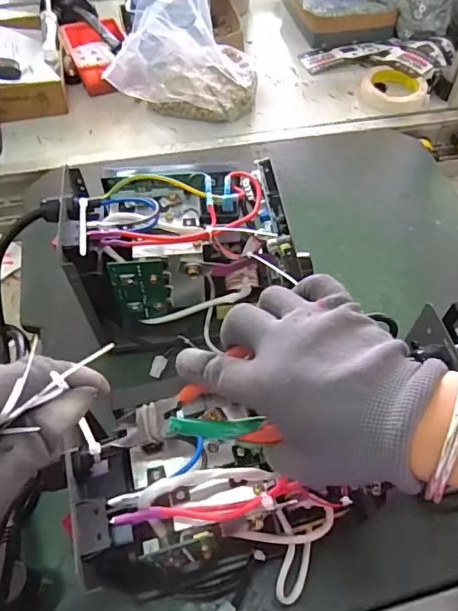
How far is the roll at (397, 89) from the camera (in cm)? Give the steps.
Endpoints: (361, 80), (426, 101)
Real span ≈ 11.7 cm
Apparent span = √((426 - 361)² + (101 - 80)²) = 68 px
Focal length ≈ 480 px
Depth = focal length × real span / apparent span = 480 × 11.7 / 68 = 82.6 cm
